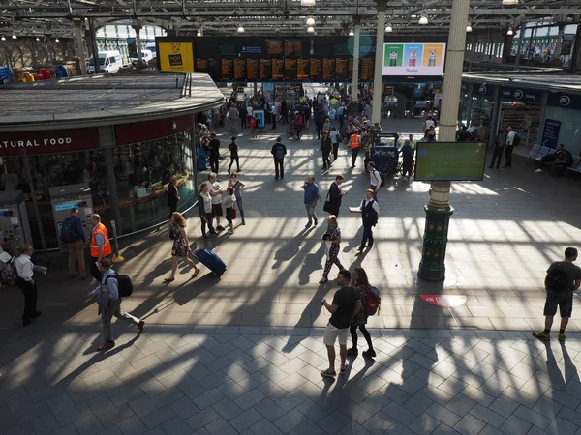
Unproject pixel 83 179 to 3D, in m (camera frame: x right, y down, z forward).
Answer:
(-4.68, -0.87, 11.05)

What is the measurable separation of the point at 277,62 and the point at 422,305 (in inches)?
759

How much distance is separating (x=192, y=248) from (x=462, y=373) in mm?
6502

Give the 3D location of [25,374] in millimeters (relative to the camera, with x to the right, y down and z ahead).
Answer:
(-3576, 2125, 6594)

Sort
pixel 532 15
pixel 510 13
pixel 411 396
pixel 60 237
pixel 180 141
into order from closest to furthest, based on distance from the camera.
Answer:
1. pixel 411 396
2. pixel 60 237
3. pixel 180 141
4. pixel 510 13
5. pixel 532 15

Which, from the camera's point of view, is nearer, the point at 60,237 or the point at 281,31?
the point at 60,237

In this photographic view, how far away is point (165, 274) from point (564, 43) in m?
40.8

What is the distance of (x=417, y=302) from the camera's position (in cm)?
853

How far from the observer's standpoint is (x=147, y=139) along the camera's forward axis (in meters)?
11.2

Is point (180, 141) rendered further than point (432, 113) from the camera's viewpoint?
No

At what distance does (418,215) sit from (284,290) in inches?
218

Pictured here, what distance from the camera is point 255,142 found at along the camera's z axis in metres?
23.3

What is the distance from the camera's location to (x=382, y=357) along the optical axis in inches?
275

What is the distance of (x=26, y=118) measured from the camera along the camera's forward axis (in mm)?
9336

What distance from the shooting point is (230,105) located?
86.7 ft

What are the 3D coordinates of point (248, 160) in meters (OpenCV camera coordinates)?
(-1.67, -2.25, 19.41)

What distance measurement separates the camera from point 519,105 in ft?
73.0

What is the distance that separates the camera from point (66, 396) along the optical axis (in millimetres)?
6148

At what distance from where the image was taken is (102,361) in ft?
22.7

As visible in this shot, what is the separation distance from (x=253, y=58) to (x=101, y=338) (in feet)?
65.6

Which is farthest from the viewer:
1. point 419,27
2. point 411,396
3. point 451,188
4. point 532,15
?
point 419,27

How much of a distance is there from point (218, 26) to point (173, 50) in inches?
688

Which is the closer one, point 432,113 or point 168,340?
point 168,340
